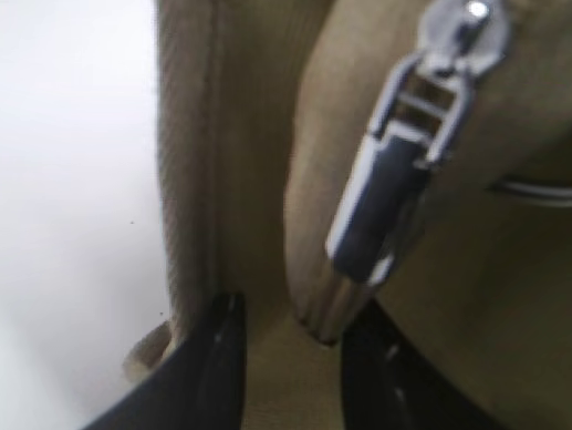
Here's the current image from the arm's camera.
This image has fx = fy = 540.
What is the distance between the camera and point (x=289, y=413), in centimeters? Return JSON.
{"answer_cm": 13.7}
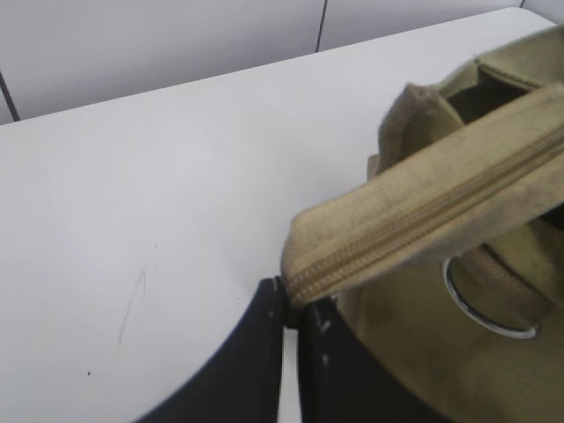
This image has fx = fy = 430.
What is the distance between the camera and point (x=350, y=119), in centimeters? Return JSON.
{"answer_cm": 43.8}
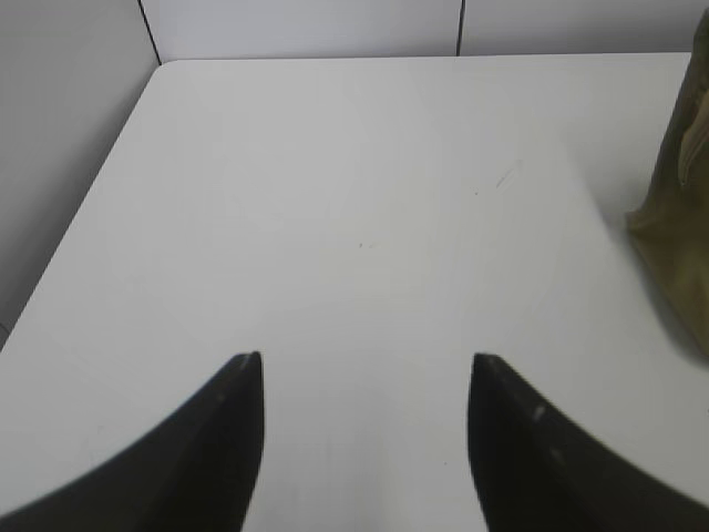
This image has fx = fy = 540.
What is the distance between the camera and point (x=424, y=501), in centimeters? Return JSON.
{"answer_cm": 32.5}
